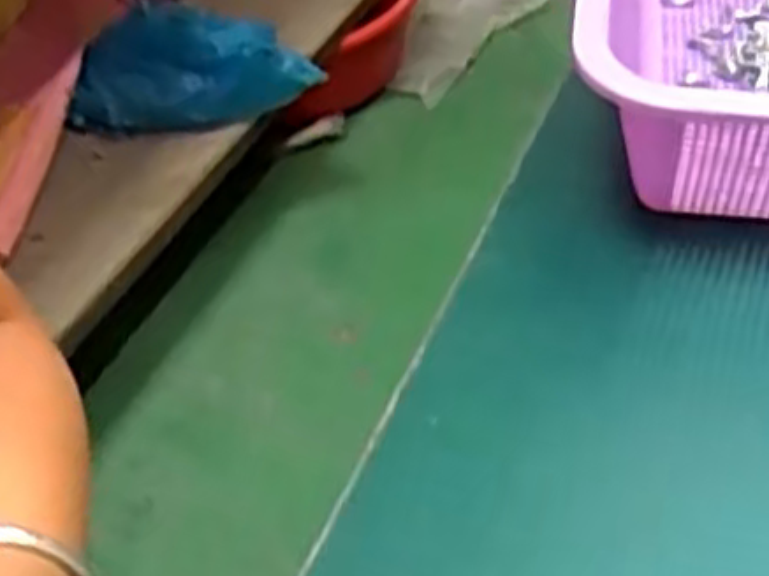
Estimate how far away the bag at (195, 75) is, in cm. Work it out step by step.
Endpoints: (74, 89), (325, 73)
True span ≈ 29.4 cm
Apparent span = √((325 - 74)² + (89 - 73)²) = 252 px
Focal length ≈ 1120 px
Distance from the camera = focal length · true span / apparent span = 1120 · 29.4 / 252 = 130.7 cm
